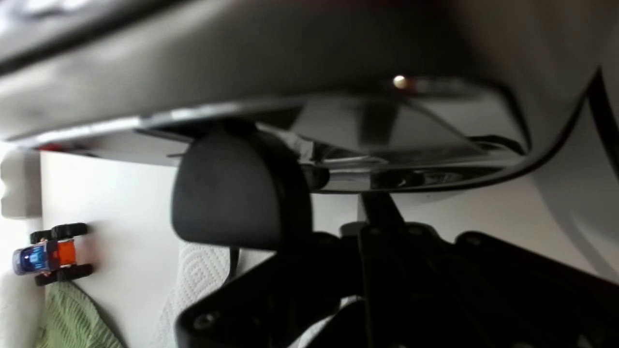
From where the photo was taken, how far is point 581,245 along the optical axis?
16.5cm

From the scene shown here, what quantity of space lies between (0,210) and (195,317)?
16.45 inches

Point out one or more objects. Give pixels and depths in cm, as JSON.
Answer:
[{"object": "black knob", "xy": [227, 193], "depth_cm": 8.1}, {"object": "toy truck", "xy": [52, 253], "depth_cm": 30.6}]

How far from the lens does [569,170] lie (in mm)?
168

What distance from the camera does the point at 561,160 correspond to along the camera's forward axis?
16.9 centimetres

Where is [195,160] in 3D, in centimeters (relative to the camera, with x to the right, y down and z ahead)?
(-2.8, -0.4, 8.5)

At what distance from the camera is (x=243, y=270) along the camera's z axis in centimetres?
25.5

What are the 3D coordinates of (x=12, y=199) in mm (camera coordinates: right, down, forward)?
(-313, 25, 373)

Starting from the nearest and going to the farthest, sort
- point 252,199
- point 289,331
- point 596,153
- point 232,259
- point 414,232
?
point 252,199 → point 289,331 → point 414,232 → point 596,153 → point 232,259

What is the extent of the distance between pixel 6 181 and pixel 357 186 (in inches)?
15.38

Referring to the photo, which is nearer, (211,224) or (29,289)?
(211,224)

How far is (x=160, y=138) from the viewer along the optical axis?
79mm

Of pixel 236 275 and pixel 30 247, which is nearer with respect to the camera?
pixel 236 275

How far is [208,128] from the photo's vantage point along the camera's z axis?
8.2 centimetres

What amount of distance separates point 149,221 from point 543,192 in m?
0.28

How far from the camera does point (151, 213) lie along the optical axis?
0.985 feet

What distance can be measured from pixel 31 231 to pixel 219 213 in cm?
41.8

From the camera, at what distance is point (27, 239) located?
388 millimetres
